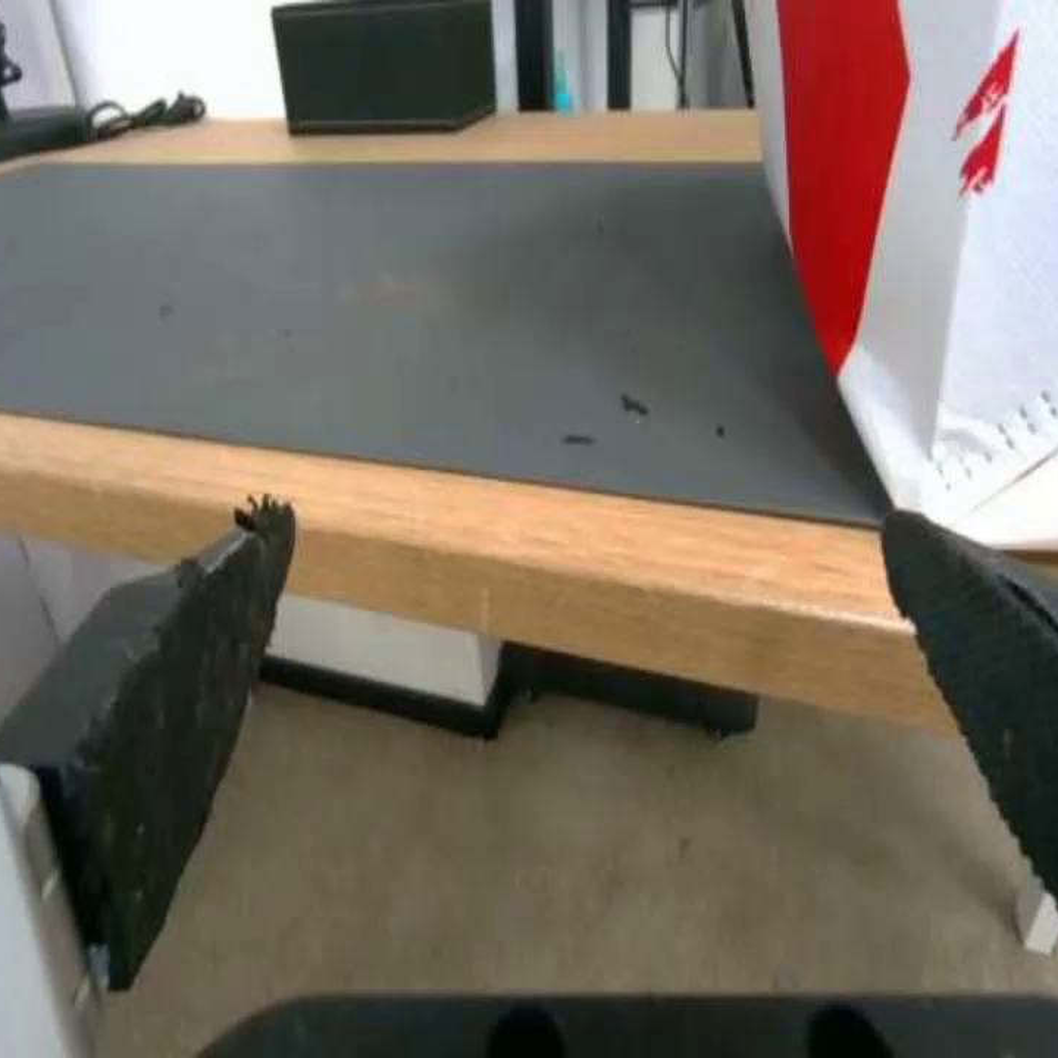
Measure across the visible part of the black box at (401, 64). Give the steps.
True size ≈ 23.0 cm
Opposite edges: (279, 67), (492, 63)
Apparent size = √((492 − 279)² + (67 − 63)²) = 213 px
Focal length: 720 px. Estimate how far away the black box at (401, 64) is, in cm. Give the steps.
Depth = focal length × true size / apparent size = 720 × 23.0 / 213 = 77.7 cm
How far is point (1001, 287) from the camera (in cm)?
16.9
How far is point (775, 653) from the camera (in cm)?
19.1
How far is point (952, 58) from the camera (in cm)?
16.0
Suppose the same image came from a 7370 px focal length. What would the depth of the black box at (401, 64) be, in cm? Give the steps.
Depth = focal length × true size / apparent size = 7370 × 23.0 / 213 = 795.8 cm
